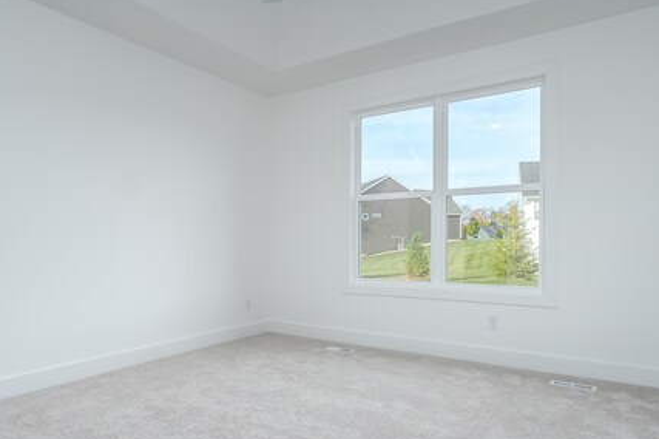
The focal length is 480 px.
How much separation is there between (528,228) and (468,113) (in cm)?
110

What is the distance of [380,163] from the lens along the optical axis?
186 inches

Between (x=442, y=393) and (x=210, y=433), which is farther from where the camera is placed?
(x=442, y=393)

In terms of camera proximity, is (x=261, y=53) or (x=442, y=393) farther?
(x=261, y=53)

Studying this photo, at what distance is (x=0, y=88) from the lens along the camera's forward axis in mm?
2972

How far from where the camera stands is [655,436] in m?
2.45

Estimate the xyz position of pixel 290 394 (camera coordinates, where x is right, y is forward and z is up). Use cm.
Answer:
(-25, 303, -113)

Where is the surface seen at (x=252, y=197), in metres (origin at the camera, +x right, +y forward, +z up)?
(-0.81, 5.00, 0.22)

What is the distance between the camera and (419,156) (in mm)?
4505

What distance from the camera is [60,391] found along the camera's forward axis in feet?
9.87

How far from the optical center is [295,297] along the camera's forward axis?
4970 millimetres

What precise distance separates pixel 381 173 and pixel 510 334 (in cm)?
185

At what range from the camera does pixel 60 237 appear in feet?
10.7

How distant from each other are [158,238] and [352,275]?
185 centimetres

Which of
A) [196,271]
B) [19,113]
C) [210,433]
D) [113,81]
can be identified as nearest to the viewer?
[210,433]

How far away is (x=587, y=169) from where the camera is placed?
3.60 meters

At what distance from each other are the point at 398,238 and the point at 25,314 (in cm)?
309

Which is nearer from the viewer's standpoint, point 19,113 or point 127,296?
point 19,113

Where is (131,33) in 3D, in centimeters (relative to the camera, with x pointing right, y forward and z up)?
(-150, 366, 140)

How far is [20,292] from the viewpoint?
3014 millimetres

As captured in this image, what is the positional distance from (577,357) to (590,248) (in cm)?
80

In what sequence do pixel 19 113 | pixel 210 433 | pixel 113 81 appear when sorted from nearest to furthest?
pixel 210 433 → pixel 19 113 → pixel 113 81

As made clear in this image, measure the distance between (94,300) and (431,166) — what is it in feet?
9.86
